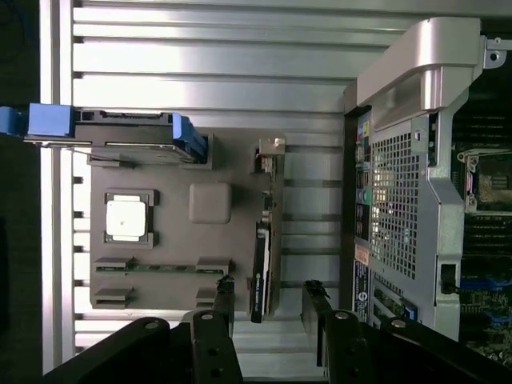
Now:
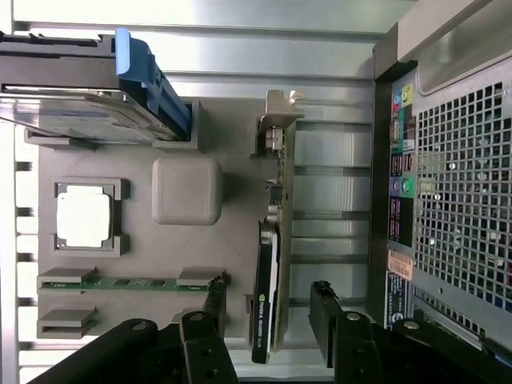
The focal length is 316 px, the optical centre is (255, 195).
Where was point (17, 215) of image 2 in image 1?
[73, 217]
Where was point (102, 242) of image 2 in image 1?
[139, 237]
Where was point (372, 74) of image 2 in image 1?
[343, 110]
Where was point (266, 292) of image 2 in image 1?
[261, 271]
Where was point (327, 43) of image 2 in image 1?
[309, 86]
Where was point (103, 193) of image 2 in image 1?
[140, 200]
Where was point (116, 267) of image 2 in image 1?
[149, 256]
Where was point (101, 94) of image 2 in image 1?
[161, 146]
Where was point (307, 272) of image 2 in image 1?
[294, 261]
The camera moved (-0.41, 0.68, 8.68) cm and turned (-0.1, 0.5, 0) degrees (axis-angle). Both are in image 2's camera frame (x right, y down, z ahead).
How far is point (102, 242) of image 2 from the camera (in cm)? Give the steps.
In image 1: (139, 237)
Lens distortion: small
Corrected for the turn = (139, 237) rotated by (0.1, -0.5, 0) degrees = (136, 237)
Disparity in x = 136 - 102 = 34 px
Pixels from centre = 136 - 255 = -119 px
Depth = (focal length * move right - pixels from centre * move ahead) / disparity = (316 * (-0.41) - (-119) * 8.68) / 34 = (-129.56 - (-1032.92)) / 34 = 903.36 / 34 = 26.6 cm
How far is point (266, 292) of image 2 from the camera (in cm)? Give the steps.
In image 1: (261, 271)
Lens distortion: small
Corrected for the turn = (261, 271) rotated by (0.1, -0.5, 0) degrees = (258, 270)
Disparity in y = 270 - 292 = -22 px
Pixels from centre = 270 - 195 = 75 px
Depth = (focal length * move down - pixels from centre * move ahead) / disparity = (316 * 0.68 - 75 * 8.68) / (-22) = (214.88 - 651) / (-22) = -436.12 / (-22) = 19.8 cm
